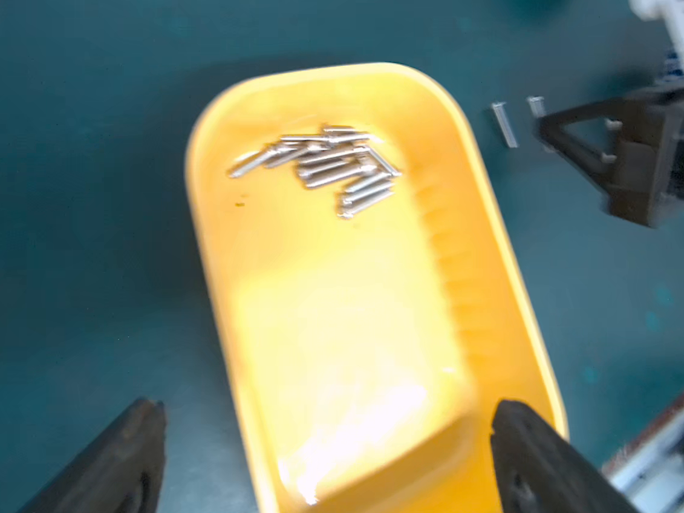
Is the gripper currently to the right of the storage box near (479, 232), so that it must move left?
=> No.
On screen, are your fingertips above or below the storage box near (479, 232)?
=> Below.
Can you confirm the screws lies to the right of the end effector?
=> No.
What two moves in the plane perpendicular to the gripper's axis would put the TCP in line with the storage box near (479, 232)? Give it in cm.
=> Right: 8.9 centimeters and down: 4.1 centimeters.
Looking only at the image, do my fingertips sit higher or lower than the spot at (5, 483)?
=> Higher.
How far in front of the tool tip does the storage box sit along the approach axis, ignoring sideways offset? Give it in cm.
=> 14.7 centimeters.
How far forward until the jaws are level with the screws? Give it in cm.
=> 18.7 centimeters.
